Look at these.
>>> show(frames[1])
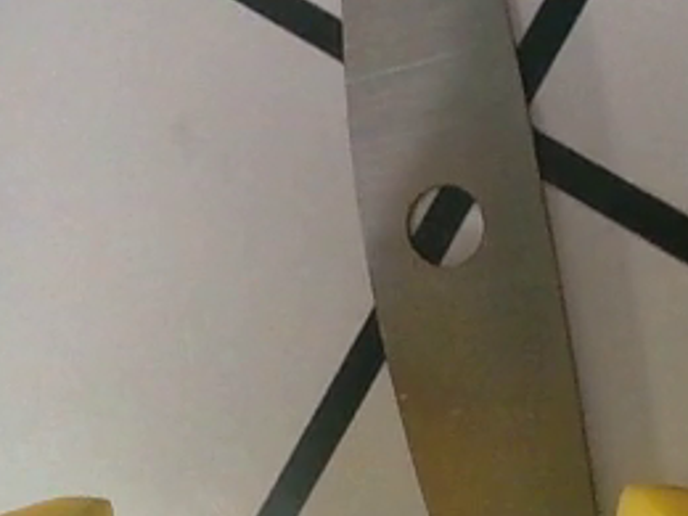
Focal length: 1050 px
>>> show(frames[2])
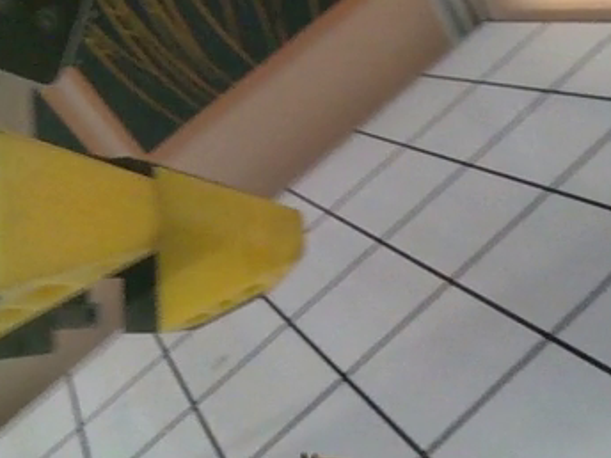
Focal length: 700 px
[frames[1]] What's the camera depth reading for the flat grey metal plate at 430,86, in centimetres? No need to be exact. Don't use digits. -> ten centimetres
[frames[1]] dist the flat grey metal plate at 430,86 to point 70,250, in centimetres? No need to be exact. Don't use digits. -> five centimetres
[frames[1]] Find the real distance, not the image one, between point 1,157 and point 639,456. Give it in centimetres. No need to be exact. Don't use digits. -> eight centimetres
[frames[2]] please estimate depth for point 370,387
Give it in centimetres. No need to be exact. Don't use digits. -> forty-six centimetres
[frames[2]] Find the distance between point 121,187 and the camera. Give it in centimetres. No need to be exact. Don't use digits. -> fifteen centimetres
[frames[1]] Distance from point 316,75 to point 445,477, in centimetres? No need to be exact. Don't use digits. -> four centimetres
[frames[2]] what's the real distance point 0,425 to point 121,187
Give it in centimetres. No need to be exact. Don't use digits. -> seventy-one centimetres
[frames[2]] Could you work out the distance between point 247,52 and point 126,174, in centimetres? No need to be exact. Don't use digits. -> sixty-four centimetres
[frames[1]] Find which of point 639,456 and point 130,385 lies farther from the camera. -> point 130,385
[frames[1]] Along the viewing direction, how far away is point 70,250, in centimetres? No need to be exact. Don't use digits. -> twelve centimetres
